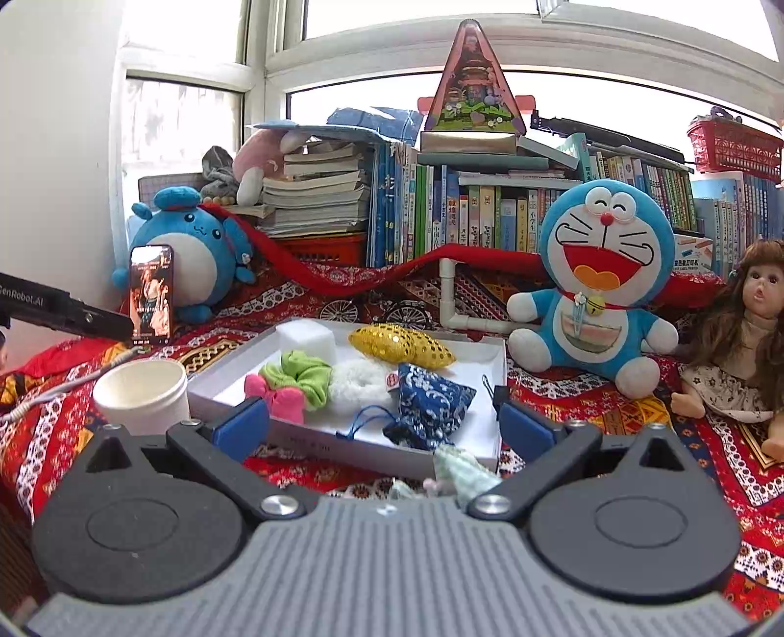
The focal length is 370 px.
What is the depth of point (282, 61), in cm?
76.7
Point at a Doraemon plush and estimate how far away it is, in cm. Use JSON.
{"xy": [608, 242], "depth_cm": 34.2}
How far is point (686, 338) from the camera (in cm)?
44.0
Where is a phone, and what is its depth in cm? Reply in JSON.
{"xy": [151, 261], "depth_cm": 50.0}
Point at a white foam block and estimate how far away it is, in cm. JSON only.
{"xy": [306, 334], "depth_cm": 40.4}
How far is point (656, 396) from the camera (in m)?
0.343
